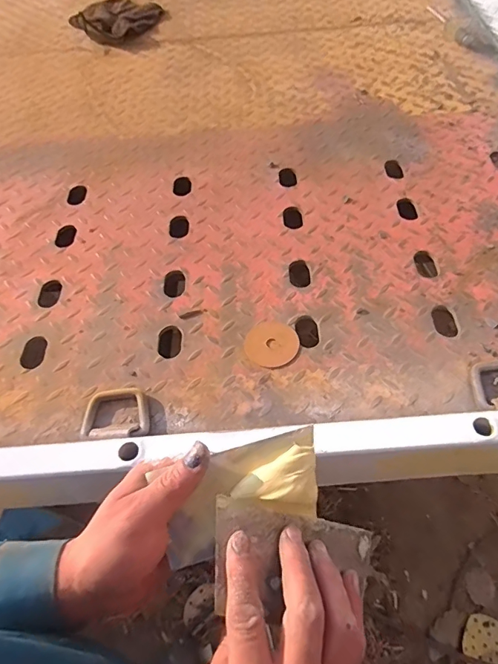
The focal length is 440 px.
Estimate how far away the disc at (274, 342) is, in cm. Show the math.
Opposite edges: (242, 345), (300, 345)
Actual size ~ 8.1 cm
Size in the image = 300 - 242 = 58 px
Depth = focal length * actual size / size in the image = 440 * 8.1 / 58 = 61.4 cm
